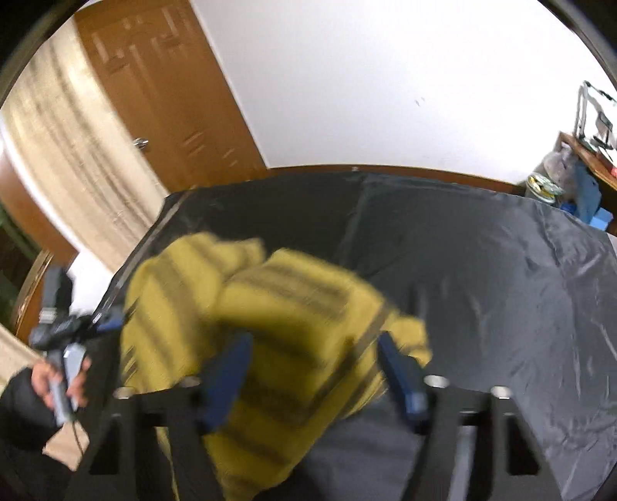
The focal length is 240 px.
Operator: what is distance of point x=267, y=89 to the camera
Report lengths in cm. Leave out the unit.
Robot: 110.2
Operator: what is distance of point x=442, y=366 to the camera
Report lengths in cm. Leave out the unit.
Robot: 19.7
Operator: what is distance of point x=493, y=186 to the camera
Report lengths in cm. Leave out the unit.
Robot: 112.0
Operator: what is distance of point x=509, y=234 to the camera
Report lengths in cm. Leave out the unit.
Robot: 25.3
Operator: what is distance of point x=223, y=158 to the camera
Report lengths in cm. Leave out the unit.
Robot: 141.8
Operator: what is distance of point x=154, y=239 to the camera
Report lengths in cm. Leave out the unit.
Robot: 52.3
